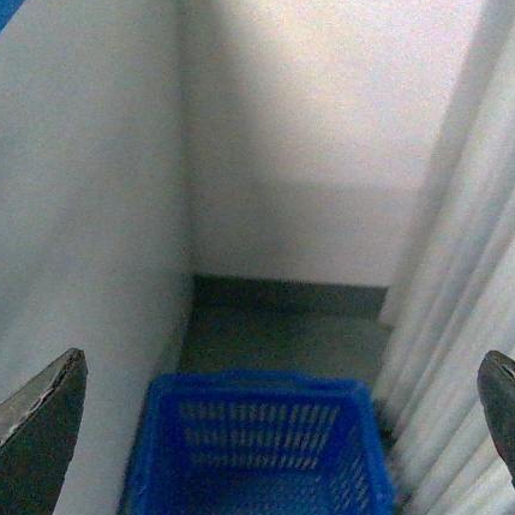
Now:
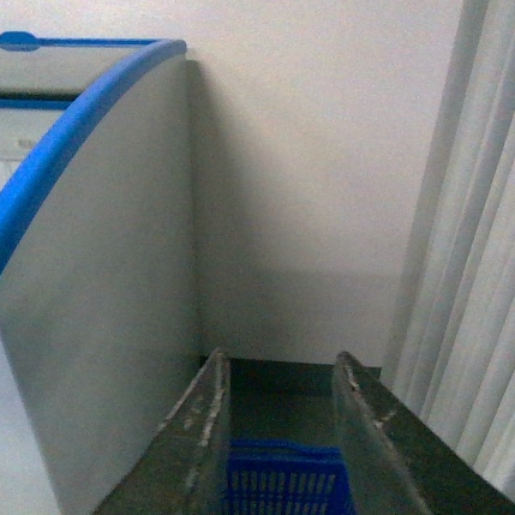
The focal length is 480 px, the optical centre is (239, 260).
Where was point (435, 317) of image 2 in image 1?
[466, 243]
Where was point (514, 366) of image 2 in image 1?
out of view
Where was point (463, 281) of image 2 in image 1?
[510, 203]
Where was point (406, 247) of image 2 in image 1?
[430, 158]
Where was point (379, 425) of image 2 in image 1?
on the gripper
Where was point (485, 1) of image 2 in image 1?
out of view
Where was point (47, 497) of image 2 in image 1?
hidden
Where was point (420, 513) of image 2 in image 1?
on the gripper
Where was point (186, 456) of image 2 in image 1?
on the gripper
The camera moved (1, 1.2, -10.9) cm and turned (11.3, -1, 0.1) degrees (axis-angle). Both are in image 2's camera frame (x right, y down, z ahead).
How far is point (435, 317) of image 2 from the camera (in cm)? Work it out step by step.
In image 1: (466, 243)
Lens distortion: small
Corrected for the turn = (466, 243) rotated by (-11.3, 1, -0.1) degrees = (479, 338)
Parallax in x = 479 - 435 = 44 px
Pixels from centre = 479 - 239 = 240 px
Depth = (focal length * move right - pixels from centre * move ahead) / parallax = (480 * 1 - 240 * (-10.9)) / 44 = (480 - (-2616)) / 44 = 3096 / 44 = 70.4 cm
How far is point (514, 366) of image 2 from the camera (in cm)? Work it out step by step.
In image 1: out of view, so can't triangulate
Depth: about 48.8 cm
